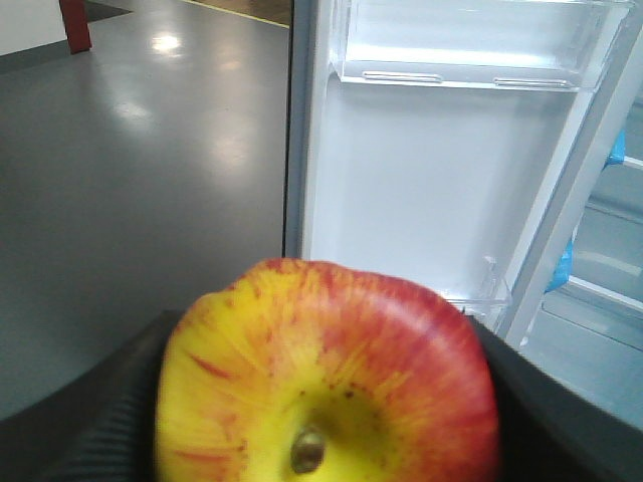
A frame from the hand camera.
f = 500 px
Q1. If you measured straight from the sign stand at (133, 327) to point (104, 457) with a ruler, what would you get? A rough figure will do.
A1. Not found.

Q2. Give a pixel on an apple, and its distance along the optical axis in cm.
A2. (332, 373), 9 cm

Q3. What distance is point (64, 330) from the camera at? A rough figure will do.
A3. 150 cm.

